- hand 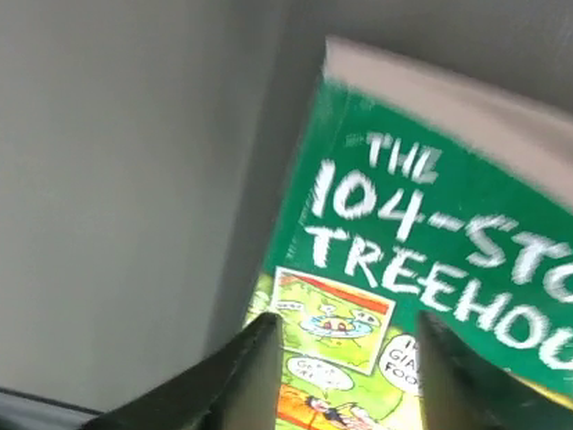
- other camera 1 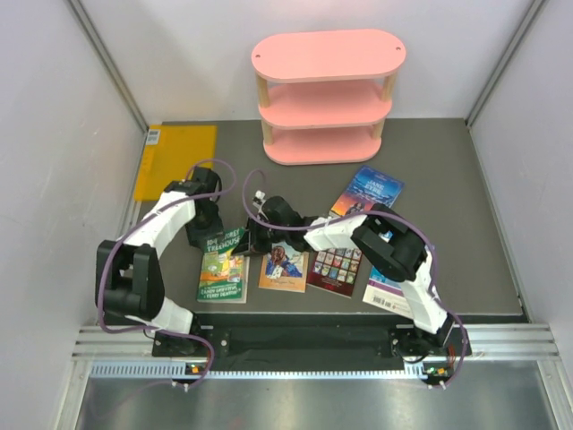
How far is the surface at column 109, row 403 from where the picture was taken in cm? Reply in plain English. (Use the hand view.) The surface at column 109, row 403 sits about 29.2 centimetres away.
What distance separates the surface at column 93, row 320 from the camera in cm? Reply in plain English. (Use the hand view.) It's roughly 25.4 centimetres from the lens.
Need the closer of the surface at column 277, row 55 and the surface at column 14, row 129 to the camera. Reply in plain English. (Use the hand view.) The surface at column 277, row 55 is the nearer one.
